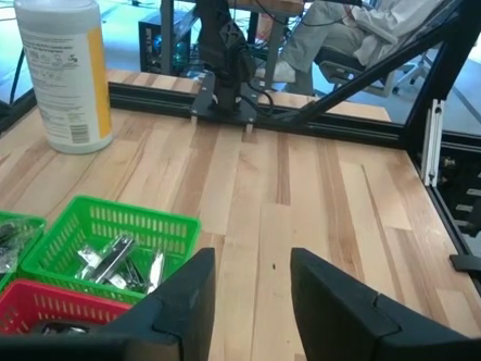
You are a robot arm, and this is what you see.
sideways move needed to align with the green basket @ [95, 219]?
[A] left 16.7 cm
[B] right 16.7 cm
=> [A]
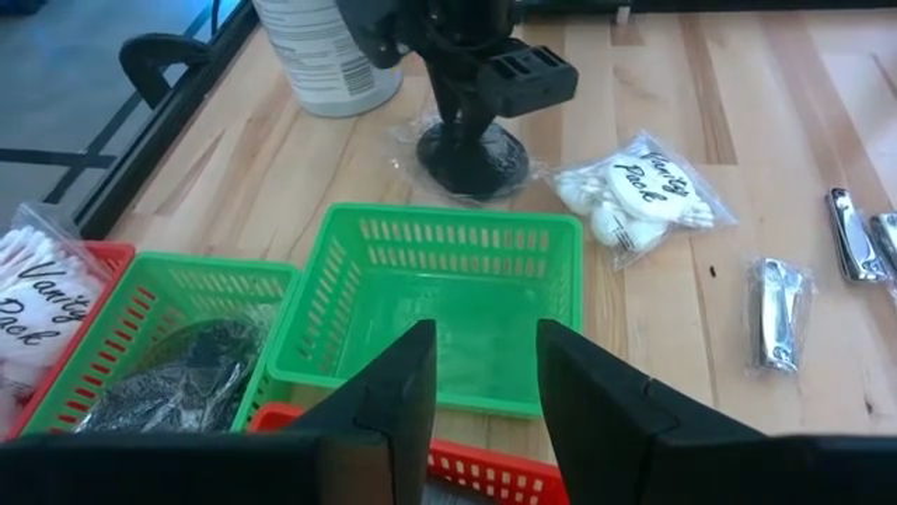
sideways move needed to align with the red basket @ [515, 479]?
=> right 1.7 cm
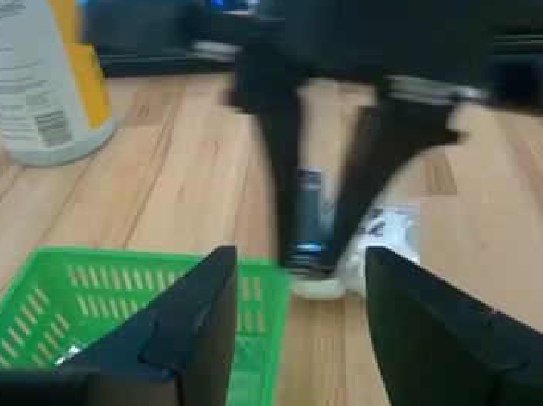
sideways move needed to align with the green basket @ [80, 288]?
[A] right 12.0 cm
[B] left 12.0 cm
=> [B]
